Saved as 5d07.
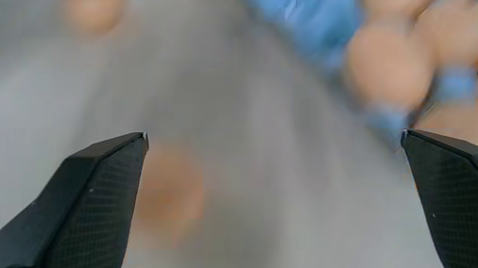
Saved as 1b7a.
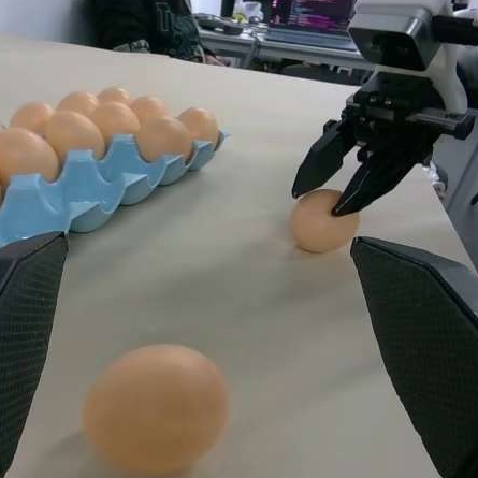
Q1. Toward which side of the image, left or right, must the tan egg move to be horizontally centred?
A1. right

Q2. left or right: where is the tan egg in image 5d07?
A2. right

